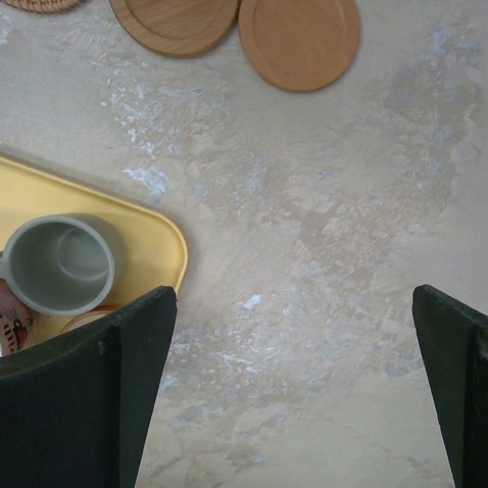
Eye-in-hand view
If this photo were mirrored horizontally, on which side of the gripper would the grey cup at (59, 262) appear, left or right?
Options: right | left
right
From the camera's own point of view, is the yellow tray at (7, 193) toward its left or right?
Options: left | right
left
